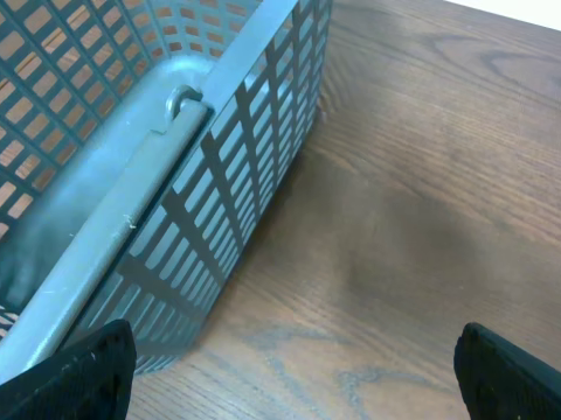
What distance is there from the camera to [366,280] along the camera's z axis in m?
0.392

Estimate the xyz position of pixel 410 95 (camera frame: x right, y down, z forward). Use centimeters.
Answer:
(17.1, -15.1, 49.0)

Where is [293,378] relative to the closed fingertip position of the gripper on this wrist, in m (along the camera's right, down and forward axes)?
(0.010, 0.127, 0.264)

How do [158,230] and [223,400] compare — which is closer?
[158,230]

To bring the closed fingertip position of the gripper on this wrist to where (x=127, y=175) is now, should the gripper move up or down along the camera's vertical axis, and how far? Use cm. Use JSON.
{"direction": "up", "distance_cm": 4.7}

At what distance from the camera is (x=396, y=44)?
530 mm

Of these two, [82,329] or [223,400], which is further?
[223,400]

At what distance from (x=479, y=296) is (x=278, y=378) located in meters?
0.217

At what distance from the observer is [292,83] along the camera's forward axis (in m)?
0.266

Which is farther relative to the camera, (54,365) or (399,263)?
(399,263)

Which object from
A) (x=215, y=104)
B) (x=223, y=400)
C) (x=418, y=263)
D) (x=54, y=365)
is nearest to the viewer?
(x=54, y=365)

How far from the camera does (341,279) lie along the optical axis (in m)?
0.395

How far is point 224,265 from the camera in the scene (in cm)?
34.4

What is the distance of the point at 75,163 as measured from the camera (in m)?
0.452

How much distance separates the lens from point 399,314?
0.376 metres

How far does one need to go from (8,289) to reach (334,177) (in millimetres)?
367

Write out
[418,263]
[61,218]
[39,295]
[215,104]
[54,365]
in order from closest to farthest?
[54,365] < [39,295] < [215,104] < [418,263] < [61,218]

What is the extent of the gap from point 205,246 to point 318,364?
18.5 cm

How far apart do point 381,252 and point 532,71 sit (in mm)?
336

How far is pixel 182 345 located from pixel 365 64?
0.421m

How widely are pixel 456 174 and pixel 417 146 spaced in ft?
0.185

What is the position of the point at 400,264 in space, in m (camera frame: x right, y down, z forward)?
(0.127, 0.058, 0.397)

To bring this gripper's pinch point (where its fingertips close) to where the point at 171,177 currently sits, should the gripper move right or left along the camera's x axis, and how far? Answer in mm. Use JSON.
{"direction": "left", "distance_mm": 45}

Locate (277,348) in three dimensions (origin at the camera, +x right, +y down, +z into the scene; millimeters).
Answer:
(-2, 136, 372)

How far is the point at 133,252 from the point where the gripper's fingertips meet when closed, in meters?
0.097

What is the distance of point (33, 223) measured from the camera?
1.388 feet

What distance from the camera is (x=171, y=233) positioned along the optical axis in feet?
0.630
